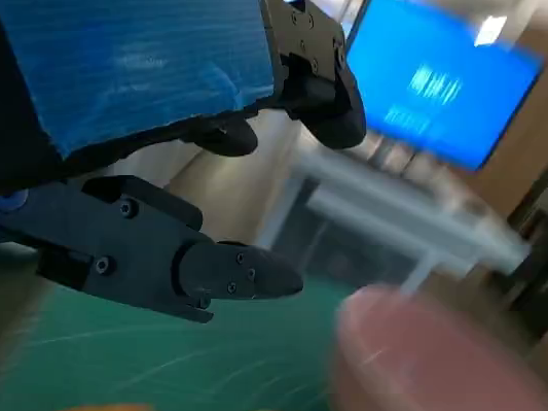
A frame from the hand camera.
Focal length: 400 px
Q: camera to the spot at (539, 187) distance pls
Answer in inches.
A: 114.7 inches.
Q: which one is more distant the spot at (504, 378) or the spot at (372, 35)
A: The spot at (372, 35).
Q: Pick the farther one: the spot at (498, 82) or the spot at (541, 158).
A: The spot at (541, 158).
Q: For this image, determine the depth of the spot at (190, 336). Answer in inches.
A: 14.4 inches.
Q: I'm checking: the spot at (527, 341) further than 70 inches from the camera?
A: Yep.
